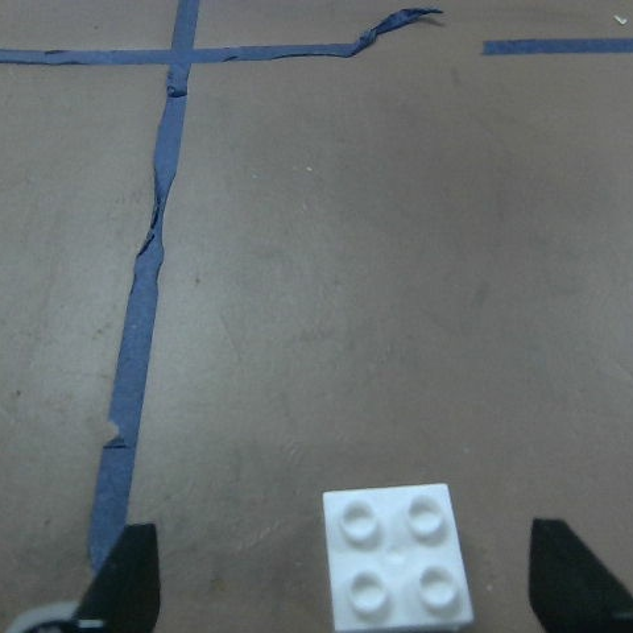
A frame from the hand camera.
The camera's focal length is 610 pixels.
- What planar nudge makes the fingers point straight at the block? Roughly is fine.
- right by 11 millimetres, then up by 6 millimetres
